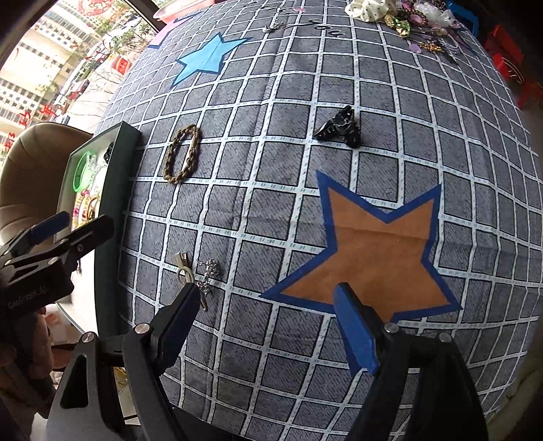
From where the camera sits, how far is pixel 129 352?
0.06 m

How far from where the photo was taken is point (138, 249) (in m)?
0.20

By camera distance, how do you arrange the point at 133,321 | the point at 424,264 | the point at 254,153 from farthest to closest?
the point at 133,321
the point at 254,153
the point at 424,264

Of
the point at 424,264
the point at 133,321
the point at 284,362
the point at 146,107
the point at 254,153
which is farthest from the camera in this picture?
the point at 146,107

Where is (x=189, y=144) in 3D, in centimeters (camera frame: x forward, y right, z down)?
(19.5, -8.0, -9.2)

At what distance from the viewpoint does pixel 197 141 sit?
192 mm

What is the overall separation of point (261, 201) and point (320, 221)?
0.05m

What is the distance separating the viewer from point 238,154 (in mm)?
175

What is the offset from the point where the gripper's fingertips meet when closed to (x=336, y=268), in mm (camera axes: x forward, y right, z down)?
(13, 49, -10)

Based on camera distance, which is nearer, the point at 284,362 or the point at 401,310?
the point at 401,310

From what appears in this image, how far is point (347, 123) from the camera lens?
0.443 ft

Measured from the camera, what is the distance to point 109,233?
4.89 inches

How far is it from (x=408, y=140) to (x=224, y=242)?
18.2 centimetres

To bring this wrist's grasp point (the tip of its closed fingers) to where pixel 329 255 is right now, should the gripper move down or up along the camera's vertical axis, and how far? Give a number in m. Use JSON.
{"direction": "up", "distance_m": 0.019}

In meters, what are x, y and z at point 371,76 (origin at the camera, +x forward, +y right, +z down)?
(0.147, 0.107, -0.157)

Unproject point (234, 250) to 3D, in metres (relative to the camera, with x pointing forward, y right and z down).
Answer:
(0.165, -0.025, 0.015)

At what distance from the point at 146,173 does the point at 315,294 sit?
0.721 feet

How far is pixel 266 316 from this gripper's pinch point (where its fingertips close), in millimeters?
38

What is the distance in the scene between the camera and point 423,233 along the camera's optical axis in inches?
4.93

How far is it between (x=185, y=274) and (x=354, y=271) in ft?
0.46

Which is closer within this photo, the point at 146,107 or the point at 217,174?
the point at 217,174

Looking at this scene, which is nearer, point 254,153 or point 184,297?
point 184,297

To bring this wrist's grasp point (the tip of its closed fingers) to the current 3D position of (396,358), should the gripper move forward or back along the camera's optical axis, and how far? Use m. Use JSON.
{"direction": "back", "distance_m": 0.076}

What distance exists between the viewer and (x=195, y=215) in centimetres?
17.8

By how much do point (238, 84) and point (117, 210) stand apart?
0.675 ft

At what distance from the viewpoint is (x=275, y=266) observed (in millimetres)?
155

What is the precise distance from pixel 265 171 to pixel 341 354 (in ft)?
0.52
